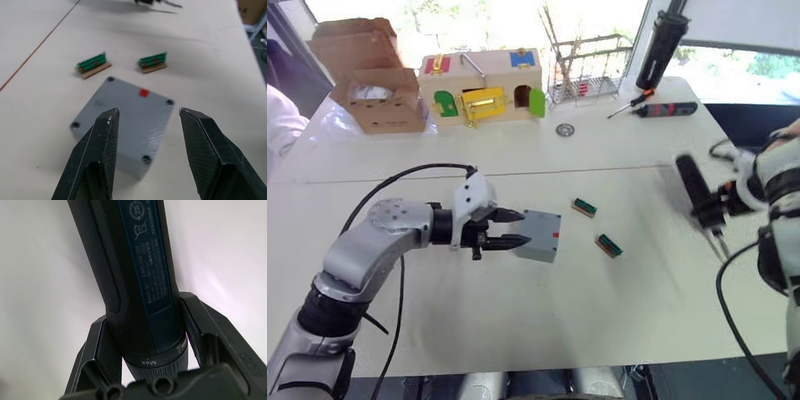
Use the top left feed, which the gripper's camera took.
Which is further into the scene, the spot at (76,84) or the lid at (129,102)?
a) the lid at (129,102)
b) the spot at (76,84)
b
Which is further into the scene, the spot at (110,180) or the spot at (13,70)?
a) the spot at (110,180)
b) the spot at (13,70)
b
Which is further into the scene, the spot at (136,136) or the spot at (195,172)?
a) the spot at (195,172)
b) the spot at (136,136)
b
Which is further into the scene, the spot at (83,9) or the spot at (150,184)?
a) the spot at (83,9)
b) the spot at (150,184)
a
